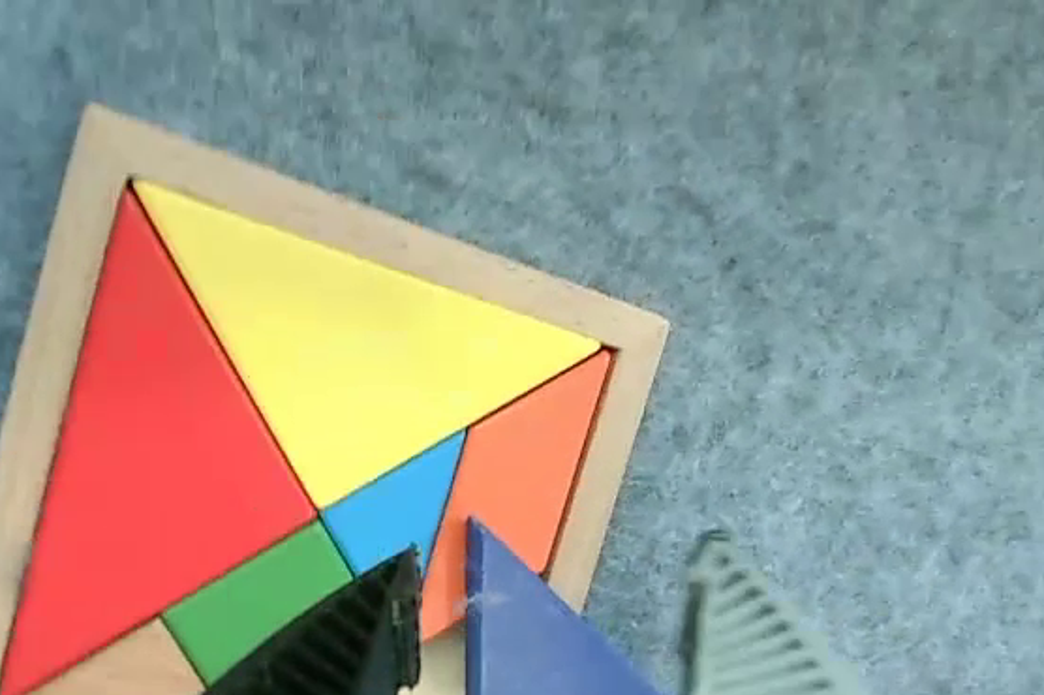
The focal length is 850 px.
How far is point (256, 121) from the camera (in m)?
0.164
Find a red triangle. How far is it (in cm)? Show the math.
Pixel: (151, 453)
Endpoints: (58, 442), (311, 505)
Size in pixels = √((311 − 58)² + (505 − 442)²) = 261 px
Real size ≈ 4.7 cm
Distance from the camera = focal length × real size / size in pixels = 850 × 4.7 / 261 = 15.3 cm
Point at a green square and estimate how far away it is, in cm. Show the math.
Pixel: (252, 598)
Endpoints: (183, 650), (337, 549)
Size in pixels = √((337 − 183)² + (650 − 549)²) = 184 px
Real size ≈ 3.5 cm
Distance from the camera = focal length × real size / size in pixels = 850 × 3.5 / 184 = 16.2 cm
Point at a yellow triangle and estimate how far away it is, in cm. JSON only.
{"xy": [338, 339], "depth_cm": 16.5}
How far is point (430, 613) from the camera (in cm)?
17.8
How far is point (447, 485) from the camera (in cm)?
17.5
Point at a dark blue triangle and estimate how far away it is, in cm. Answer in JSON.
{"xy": [534, 648], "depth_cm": 18.0}
